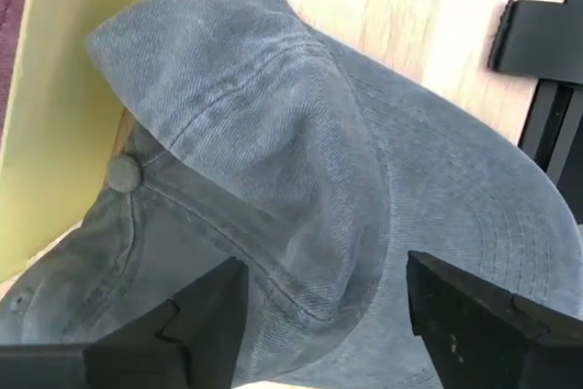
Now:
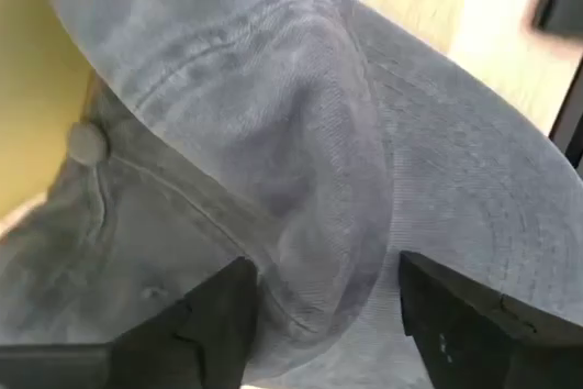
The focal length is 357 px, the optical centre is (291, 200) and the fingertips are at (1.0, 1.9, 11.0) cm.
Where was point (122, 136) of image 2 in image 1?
[153, 167]
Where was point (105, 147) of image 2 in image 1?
[139, 177]
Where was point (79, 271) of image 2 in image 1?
[112, 286]
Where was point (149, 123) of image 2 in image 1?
[182, 157]
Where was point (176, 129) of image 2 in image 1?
[202, 160]
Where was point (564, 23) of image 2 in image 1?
[516, 66]
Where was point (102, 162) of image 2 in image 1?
[135, 189]
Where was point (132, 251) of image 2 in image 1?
[158, 268]
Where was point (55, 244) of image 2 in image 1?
[90, 263]
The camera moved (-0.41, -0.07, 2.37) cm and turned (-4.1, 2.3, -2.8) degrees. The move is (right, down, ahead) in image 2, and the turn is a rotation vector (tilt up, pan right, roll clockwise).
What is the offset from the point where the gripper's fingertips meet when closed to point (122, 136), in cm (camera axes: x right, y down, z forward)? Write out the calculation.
Same point in image 1: (153, 167)
Lens distortion: small, but the shift is too small to rely on once the turn is undone
Depth by eye ≈ 12.3 cm
Right of the camera = (x − centre x) × depth / focal length = (122 − 291) × 12.3 / 357 = -5.8 cm
Down from the camera = (y − centre y) × depth / focal length = (136 − 200) × 12.3 / 357 = -2.2 cm
From the fingertips = (right, down, depth) − fingertips = (-5.8, -2.2, 12.3) − (1.0, 1.9, 11.0) = (-6.8, -4.1, 1.3) cm
Would closing now pinch that exact spot? no
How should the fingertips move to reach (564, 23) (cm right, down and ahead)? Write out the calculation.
Same point in image 1: (516, 66)
Lens distortion: small
With the camera's turn undone = (516, 66) rotated by (4.1, -2.3, 2.8) degrees = (509, 51)
Parallax in x = 509 − 564 = -55 px
Pixels from centre = 509 − 291 = 218 px
Depth = (focal length × move right − pixels from centre × move ahead) / parallax = (357 × (-0.41) − 218 × 2.37) / (-55) = (-146.37 − 516.66) / (-55) = -663.03 / (-55) = 12.1 cm
Right of the camera ≈ 9.4 cm
Down from the camera ≈ -6.1 cm
From the fingertips = (right, down, depth) − fingertips = (9.4, -6.1, 12.1) − (1.0, 1.9, 11.0) = (8.4, -8.0, 1.1) cm
Would closing now pinch that exact spot? no
